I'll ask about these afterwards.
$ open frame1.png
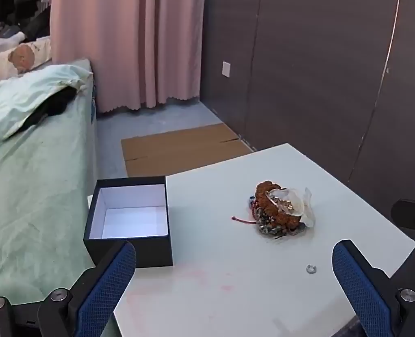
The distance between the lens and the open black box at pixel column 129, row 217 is 35.6 cm.
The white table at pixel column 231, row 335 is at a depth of 22.0 cm.
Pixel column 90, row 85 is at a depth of 107.0 cm.
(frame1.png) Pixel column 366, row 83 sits 63.1 cm from the camera.
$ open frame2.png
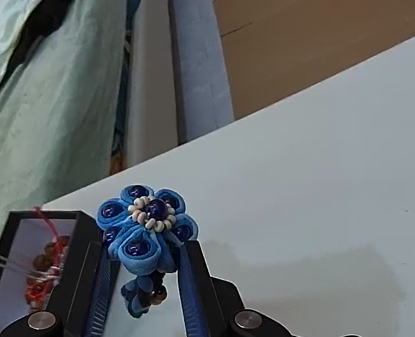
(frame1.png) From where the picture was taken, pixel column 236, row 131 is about 149.1 cm away.
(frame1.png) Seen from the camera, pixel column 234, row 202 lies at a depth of 39.8 cm.
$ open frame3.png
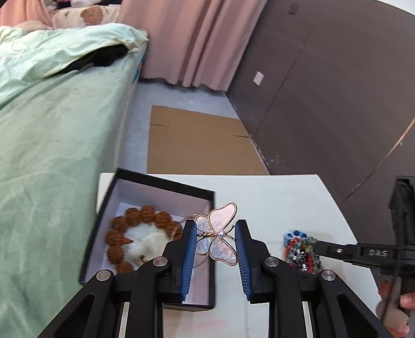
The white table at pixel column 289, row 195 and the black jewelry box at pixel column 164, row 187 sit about 23.2 cm from each other.
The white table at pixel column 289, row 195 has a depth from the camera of 31.5 cm.
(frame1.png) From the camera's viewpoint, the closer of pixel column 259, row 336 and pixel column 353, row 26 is pixel column 259, row 336.
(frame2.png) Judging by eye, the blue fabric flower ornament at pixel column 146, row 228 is 12.3 cm from the camera.
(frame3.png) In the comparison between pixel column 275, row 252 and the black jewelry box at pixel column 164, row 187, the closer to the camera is the black jewelry box at pixel column 164, row 187.
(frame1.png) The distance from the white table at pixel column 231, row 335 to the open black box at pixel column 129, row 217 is 21.9 cm.
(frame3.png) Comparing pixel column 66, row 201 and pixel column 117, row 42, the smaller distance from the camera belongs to pixel column 66, row 201.
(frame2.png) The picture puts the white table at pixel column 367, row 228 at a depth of 20.2 cm.
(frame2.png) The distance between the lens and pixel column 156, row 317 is 23.9 cm.
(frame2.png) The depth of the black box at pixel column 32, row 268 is 30.0 cm.
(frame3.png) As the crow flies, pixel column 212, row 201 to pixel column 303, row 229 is 18.5 cm.
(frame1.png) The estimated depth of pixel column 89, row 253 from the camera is 26.0 cm.
